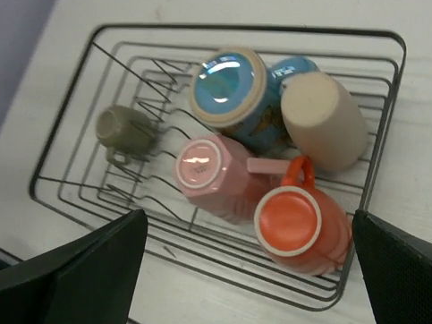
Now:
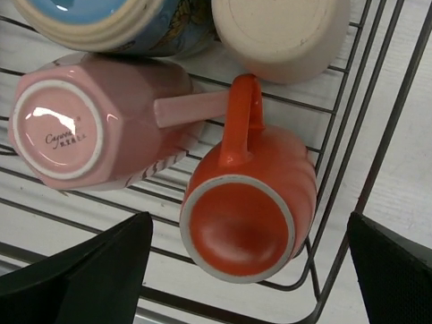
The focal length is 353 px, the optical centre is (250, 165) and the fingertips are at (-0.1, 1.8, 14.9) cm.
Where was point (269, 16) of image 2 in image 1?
[307, 105]
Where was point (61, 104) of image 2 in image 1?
[202, 152]
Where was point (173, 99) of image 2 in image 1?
[258, 159]
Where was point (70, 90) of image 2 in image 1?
[208, 144]
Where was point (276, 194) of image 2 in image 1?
[312, 198]
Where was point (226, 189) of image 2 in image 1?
[283, 196]
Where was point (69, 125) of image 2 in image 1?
[203, 163]
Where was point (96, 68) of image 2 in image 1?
[222, 138]
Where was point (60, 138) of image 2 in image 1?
[198, 169]
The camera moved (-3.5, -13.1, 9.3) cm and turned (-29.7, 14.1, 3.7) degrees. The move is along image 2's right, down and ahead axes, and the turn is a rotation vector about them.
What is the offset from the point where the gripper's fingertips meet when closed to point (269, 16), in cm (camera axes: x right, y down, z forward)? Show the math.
Same point in image 1: (307, 105)
Lens distortion: small
With the camera's turn undone = (307, 105) rotated by (29.7, -14.1, -3.7) degrees = (209, -125)
Disparity in y = -125 − 16 = -141 px
Pixels from centre = -125 − 165 = -290 px
Depth = (focal length × move down − pixels from centre × move ahead) / disparity = (353 × (-13.1) − (-290) × 9.3) / (-141) = (-4624.3 − (-2697)) / (-141) = -1927.3 / (-141) = 13.7 cm
Right of the camera = (x − centre x) × depth / focal length = (269 − 250) × 13.7 / 353 = 0.7 cm
Down from the camera = (y − centre y) × depth / focal length = (16 − 165) × 13.7 / 353 = -5.8 cm
Offset = (right, down, depth) − fingertips = (0.7, -5.8, 13.7) − (-0.1, 1.8, 14.9) = (0.8, -7.6, -1.2) cm
Between the fingers? no
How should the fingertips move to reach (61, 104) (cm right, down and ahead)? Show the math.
Same point in image 1: (202, 152)
Lens distortion: small
With the camera's turn undone = (202, 152) rotated by (29.7, -14.1, -3.7) degrees = (80, -57)
Disparity in y = -57 − 104 = -161 px
Pixels from centre = -57 − 165 = -222 px
Depth = (focal length × move down − pixels from centre × move ahead) / disparity = (353 × (-13.1) − (-222) × 9.3) / (-161) = (-4624.3 − (-2064.6)) / (-161) = -2559.7 / (-161) = 15.9 cm
Right of the camera = (x − centre x) × depth / focal length = (61 − 250) × 15.9 / 353 = -8.5 cm
Down from the camera = (y − centre y) × depth / focal length = (104 − 165) × 15.9 / 353 = -2.7 cm
Offset = (right, down, depth) − fingertips = (-8.5, -2.7, 15.9) − (-0.1, 1.8, 14.9) = (-8.4, -4.5, 1.0) cm
Between the fingers? no
